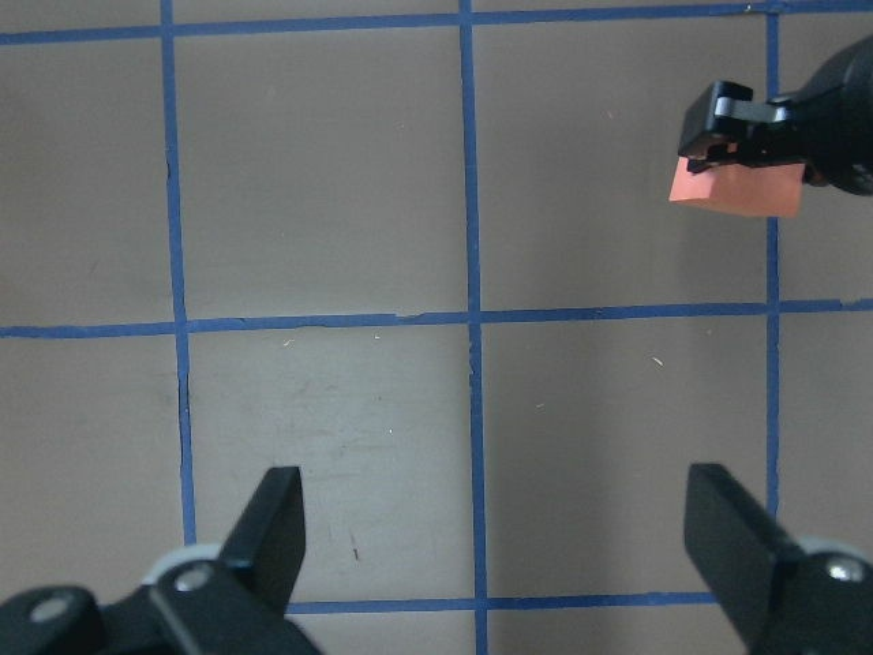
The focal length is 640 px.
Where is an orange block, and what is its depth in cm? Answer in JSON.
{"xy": [738, 190], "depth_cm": 38.8}
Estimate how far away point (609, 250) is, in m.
0.515
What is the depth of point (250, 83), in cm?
51.2
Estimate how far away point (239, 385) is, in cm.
52.5
